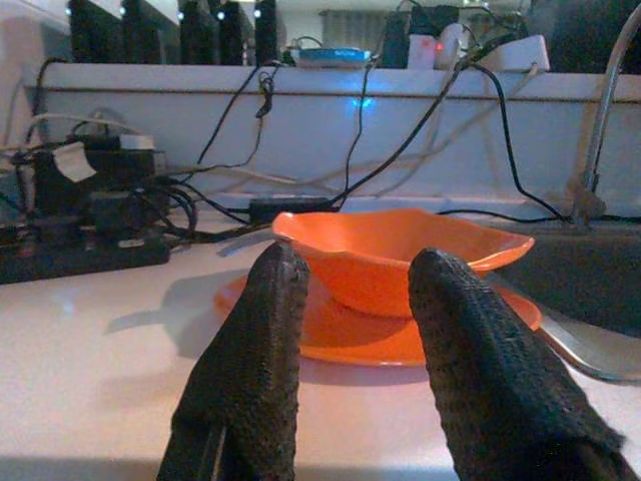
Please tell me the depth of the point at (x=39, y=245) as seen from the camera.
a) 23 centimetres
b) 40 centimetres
b
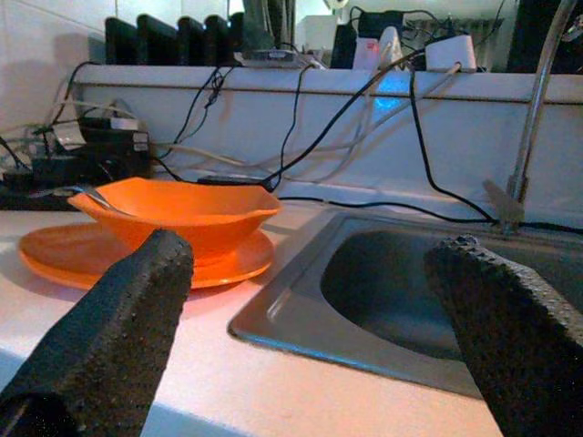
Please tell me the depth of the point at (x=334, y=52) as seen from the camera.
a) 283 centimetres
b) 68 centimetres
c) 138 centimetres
b
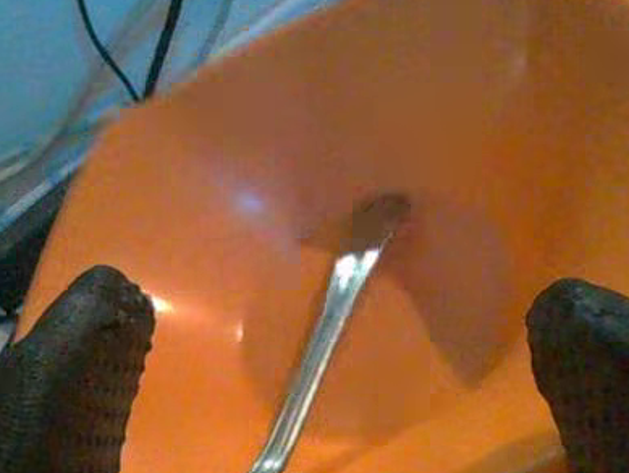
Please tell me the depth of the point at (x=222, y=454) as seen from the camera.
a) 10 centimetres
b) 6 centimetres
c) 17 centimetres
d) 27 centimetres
c
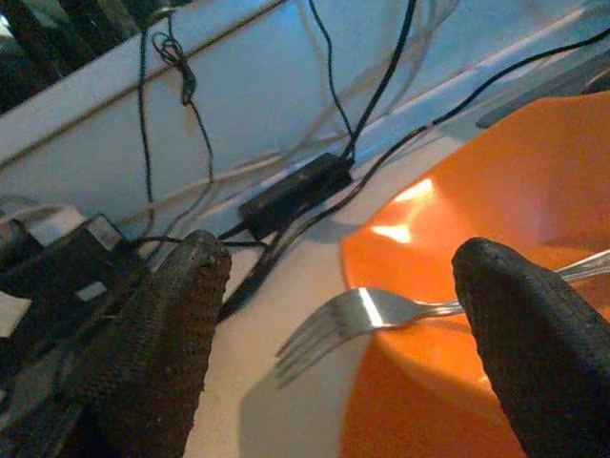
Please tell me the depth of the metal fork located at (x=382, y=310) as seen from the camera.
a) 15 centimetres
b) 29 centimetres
a
